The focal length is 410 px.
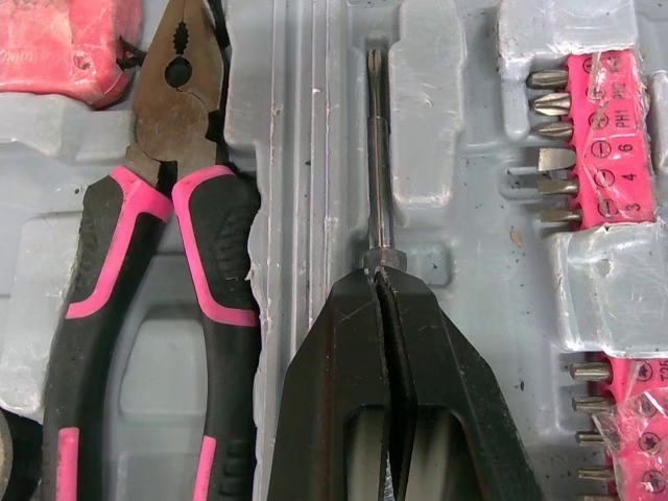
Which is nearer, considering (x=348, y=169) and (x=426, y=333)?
(x=426, y=333)

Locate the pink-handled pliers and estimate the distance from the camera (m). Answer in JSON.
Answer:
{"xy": [117, 269], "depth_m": 0.108}

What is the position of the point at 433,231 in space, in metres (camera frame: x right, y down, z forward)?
(0.026, -0.005, 0.111)

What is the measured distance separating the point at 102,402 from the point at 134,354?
1.5cm

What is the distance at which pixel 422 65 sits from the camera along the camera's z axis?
0.377ft

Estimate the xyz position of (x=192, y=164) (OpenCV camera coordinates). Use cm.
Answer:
(-4.0, -2.4, 11.4)

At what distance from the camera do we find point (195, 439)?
4.21 inches

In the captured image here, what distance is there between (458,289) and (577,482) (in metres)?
0.05

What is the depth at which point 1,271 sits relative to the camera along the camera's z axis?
12.1 cm

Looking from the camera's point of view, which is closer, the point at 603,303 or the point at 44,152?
the point at 603,303

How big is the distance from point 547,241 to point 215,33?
11.1 centimetres

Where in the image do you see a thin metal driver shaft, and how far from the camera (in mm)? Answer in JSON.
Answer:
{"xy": [378, 157], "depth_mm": 111}

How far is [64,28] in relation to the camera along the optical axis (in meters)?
0.12

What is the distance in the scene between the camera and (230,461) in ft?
0.32

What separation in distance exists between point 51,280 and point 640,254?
0.503 feet

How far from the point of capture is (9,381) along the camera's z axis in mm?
109

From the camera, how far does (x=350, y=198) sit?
110 millimetres

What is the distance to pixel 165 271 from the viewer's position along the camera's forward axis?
117 millimetres
